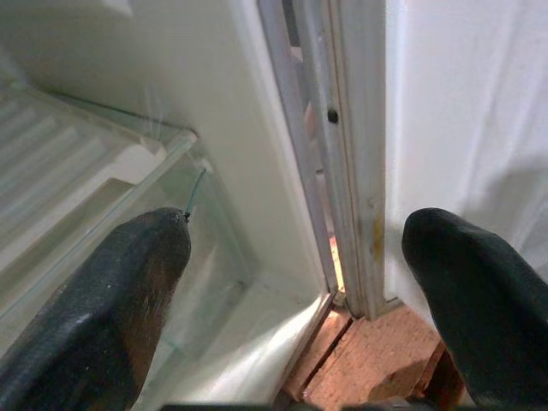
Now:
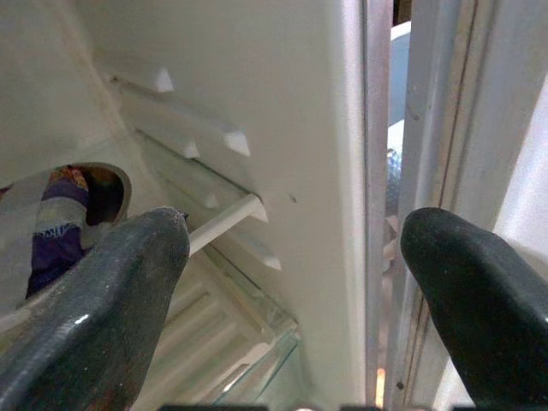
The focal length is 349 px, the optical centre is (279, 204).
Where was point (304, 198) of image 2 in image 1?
out of view
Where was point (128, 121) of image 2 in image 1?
out of view
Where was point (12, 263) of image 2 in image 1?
out of view
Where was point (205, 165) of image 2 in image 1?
out of view
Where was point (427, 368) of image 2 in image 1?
[368, 33]
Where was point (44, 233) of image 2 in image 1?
out of view
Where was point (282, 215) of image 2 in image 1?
out of view
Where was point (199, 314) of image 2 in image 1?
[45, 145]
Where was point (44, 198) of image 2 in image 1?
out of view
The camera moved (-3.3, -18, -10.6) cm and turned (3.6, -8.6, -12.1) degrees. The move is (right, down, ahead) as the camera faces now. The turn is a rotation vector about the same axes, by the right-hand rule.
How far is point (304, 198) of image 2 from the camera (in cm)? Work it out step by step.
Match in image 1: out of view, so can't triangulate
Depth by eye ≈ 22.3 cm
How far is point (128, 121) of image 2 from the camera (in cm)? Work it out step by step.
Match in image 1: out of view, so can't triangulate
Depth by eye ≈ 39.1 cm
